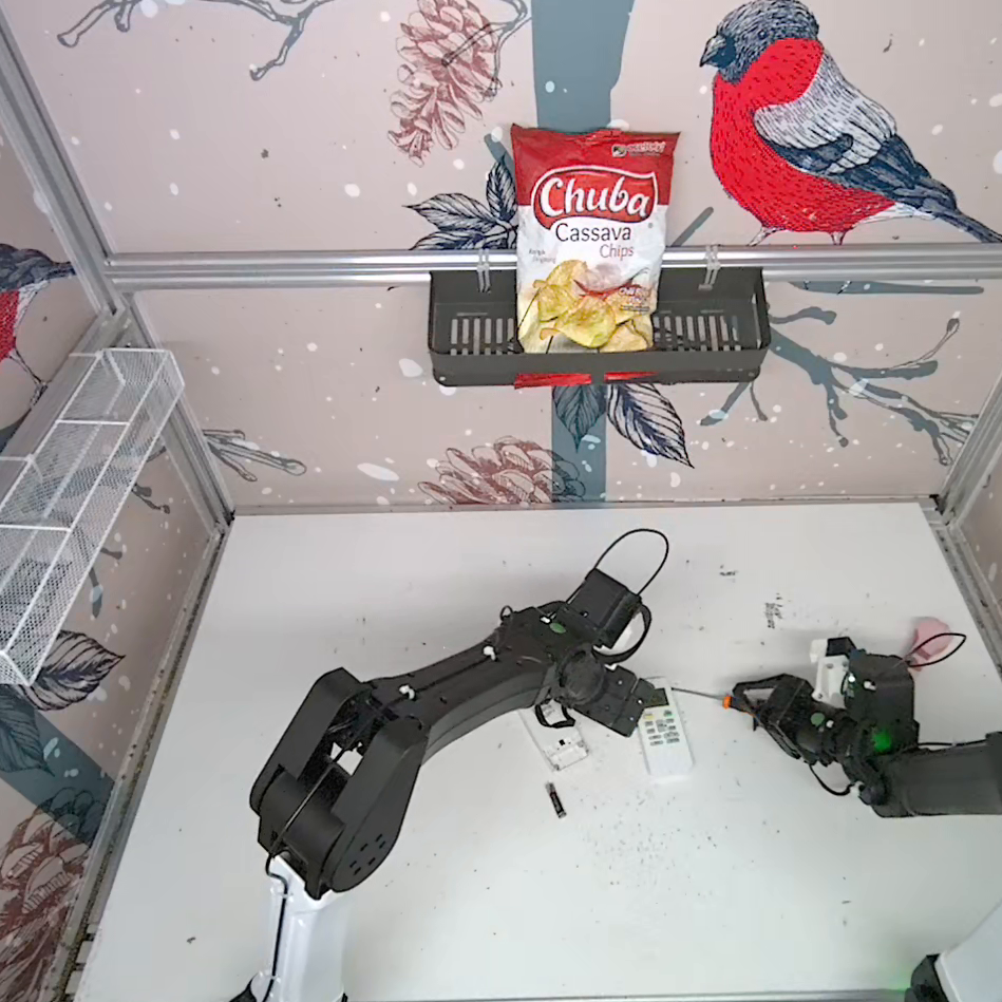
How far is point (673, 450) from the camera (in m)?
1.215
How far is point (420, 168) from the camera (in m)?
0.897
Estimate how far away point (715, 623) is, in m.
1.094
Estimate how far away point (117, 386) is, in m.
0.943
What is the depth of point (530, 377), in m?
0.915
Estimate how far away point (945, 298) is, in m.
1.009
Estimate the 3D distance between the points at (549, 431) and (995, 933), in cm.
84.4
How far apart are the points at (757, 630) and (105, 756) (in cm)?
87.8
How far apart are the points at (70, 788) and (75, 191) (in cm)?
68.9
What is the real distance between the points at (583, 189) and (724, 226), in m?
0.214
